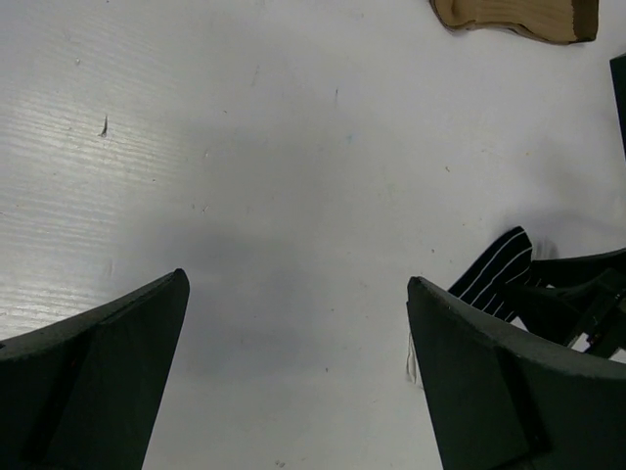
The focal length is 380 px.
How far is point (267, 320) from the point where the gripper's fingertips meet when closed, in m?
0.155

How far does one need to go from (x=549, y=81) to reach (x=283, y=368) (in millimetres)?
386

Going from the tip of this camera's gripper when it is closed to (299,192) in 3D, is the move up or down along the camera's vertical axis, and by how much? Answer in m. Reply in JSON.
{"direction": "up", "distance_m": 0.052}

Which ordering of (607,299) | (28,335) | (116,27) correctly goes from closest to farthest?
(28,335) < (116,27) < (607,299)

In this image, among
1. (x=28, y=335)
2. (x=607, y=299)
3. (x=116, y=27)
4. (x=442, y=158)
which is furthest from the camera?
(x=442, y=158)

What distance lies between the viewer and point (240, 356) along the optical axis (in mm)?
288

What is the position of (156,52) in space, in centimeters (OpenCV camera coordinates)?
(-10.0, -11.9, 24.4)

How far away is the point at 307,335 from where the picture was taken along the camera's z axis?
30.9cm

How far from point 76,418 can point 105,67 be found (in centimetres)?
22.4

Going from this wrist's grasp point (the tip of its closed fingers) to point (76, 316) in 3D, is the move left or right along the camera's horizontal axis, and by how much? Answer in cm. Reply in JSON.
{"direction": "left", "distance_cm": 5.5}

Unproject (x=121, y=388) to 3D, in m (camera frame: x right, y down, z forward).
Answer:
(-0.050, 0.039, 0.099)

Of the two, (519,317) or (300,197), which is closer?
(300,197)

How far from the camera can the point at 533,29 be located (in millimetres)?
363

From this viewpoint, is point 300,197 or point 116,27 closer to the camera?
point 116,27

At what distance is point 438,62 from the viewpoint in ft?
1.090

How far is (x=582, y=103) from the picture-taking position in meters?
0.414

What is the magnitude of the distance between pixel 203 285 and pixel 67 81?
15.2 cm

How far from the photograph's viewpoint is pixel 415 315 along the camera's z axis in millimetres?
138

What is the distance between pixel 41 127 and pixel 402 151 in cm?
25.9

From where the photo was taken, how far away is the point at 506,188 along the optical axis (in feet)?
1.249

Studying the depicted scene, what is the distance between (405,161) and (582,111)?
0.802ft

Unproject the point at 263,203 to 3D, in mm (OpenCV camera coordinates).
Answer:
(-35, -25, 283)

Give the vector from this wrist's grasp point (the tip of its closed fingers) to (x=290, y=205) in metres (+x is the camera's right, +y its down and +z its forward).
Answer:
(-0.010, -0.042, 0.142)

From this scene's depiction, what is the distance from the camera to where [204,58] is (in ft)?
0.842

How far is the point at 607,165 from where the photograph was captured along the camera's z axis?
1.453 feet

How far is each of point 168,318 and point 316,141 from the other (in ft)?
0.659
